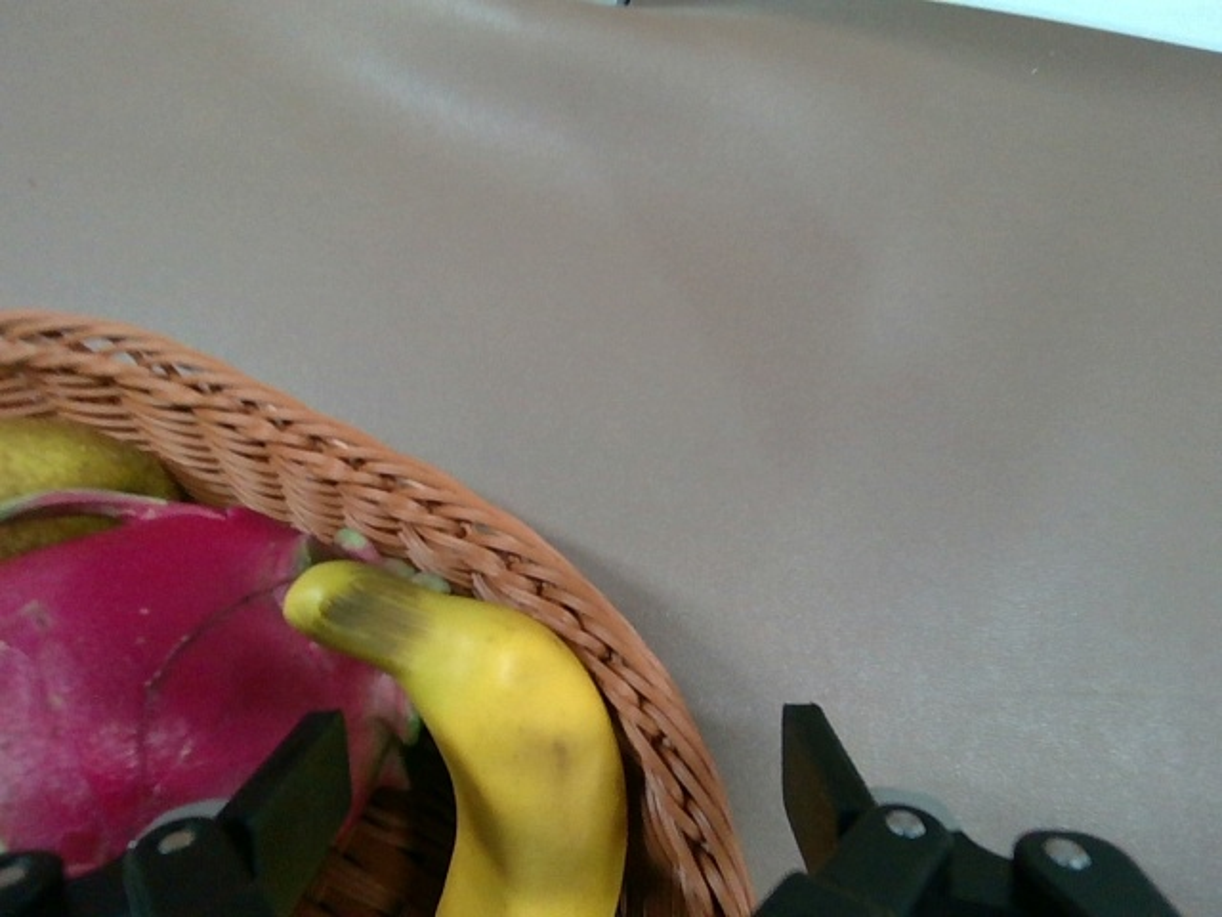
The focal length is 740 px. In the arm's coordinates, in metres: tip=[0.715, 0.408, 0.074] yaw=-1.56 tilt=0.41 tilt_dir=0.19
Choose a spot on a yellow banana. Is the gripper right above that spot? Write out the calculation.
Yellow banana: pixel (508, 746)
Going straight down, the gripper lands at: (566, 730)
Error right in the image ≈ -0.013 m
Error up in the image ≈ -0.003 m
Image right, in the arm's axes = (cos(yaw), sin(yaw)) = (cos(-1.56), sin(-1.56)) = (0.011, -1.000)
Image up, in the arm's axes = (-sin(yaw), cos(yaw)) = (1.000, 0.011)
Move = error right · image right + error up · image up = -0.013 · (0.011, -1.000) + (-0.003) · (1.000, 0.011) = (-0.003, 0.013) m
Goal = tip + move = (0.715, 0.408) + (-0.003, 0.013) = (0.712, 0.421) m
Length of the move = √((-0.003)² + 0.013²) = 0.013 m
Lined up (within 0.02 m)? 0.013 < 0.02, so yes
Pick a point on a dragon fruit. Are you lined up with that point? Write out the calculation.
Dragon fruit: pixel (136, 669)
Going straight down, the gripper lands at: (566, 730)
Error right in the image ≈ -0.085 m
Error up in the image ≈ 0.014 m
Image right, in the arm's axes = (cos(yaw), sin(yaw)) = (cos(-1.56), sin(-1.56)) = (0.011, -1.000)
Image up, in the arm's axes = (-sin(yaw), cos(yaw)) = (1.000, 0.011)
Move = error right · image right + error up · image up = -0.085 · (0.011, -1.000) + 0.014 · (1.000, 0.011) = (0.013, 0.085) m
Goal = tip + move = (0.715, 0.408) + (0.013, 0.085) = (0.728, 0.493) m
Length of the move = √(0.013² + 0.085²) = 0.086 m
Lined up (within 0.02 m)? 0.086 ≥ 0.02, so no
